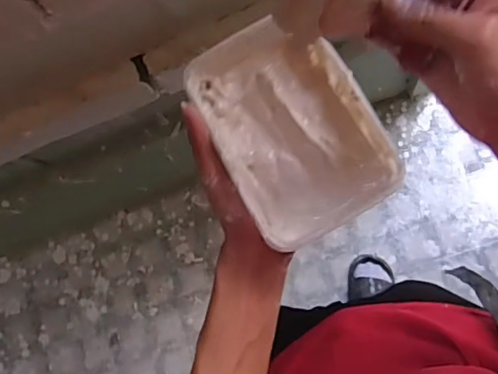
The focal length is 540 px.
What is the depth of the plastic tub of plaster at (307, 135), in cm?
42.2
